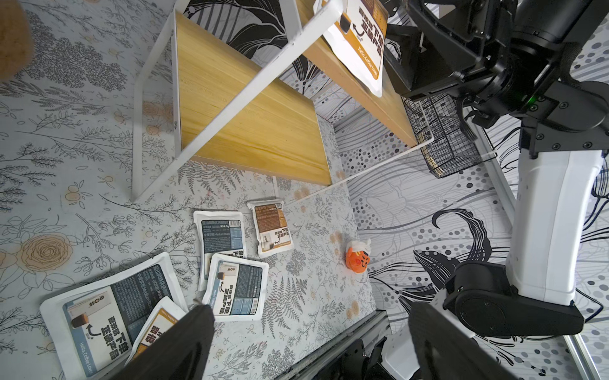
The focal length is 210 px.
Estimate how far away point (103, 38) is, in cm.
35.7
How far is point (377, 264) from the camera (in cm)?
82.5
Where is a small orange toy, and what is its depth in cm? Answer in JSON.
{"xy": [356, 257], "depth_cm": 65.9}
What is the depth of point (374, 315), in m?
0.715
